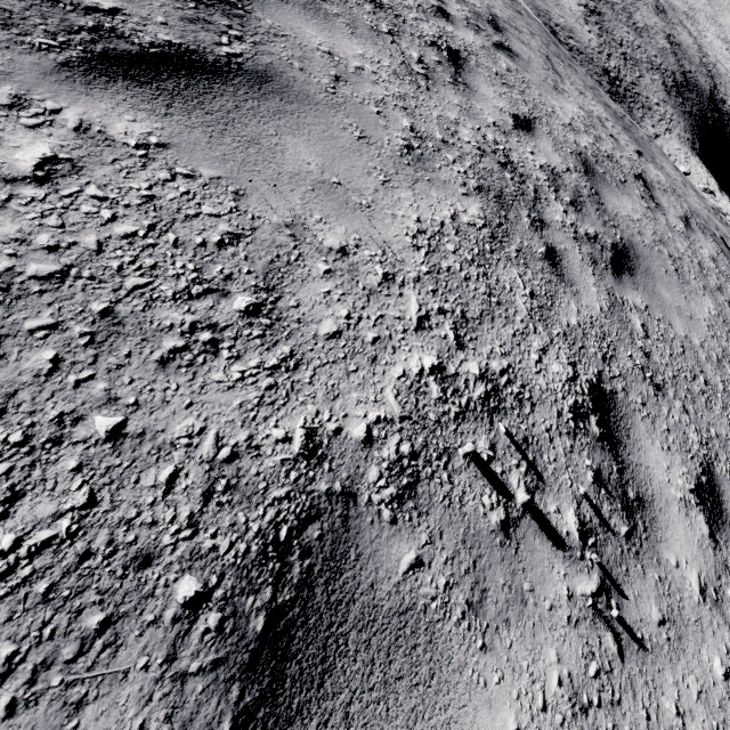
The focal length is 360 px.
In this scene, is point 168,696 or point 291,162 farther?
point 291,162

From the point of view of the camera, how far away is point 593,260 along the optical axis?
340 cm

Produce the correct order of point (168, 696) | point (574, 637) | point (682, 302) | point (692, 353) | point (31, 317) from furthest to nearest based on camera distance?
point (682, 302), point (692, 353), point (574, 637), point (31, 317), point (168, 696)

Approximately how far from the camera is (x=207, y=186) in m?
1.60

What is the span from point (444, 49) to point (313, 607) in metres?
4.88

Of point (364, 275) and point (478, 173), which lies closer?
point (364, 275)

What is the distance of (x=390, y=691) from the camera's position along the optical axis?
1.10 metres

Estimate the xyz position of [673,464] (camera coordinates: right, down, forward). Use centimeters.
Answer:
(208, 67, 246)

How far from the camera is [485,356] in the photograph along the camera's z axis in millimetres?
2014

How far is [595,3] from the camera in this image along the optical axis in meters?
60.1

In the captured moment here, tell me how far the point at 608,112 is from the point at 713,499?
12158mm

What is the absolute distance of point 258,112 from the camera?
6.52 ft

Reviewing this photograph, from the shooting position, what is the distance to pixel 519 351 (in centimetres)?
219

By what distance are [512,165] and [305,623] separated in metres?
3.91

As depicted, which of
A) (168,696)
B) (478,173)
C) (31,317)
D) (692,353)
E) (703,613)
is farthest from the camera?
(692,353)

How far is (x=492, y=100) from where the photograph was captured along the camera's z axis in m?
4.03

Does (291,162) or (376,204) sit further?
(376,204)

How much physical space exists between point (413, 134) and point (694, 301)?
4030mm

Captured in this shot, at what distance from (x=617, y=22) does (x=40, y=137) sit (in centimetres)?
9430

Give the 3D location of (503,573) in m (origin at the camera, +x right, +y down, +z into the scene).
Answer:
(0.56, 0.83, 1.46)

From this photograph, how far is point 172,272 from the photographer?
53.2 inches

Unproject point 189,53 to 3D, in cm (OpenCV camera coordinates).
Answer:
(-92, -164, 192)

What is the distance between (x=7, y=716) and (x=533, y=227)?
3684 mm
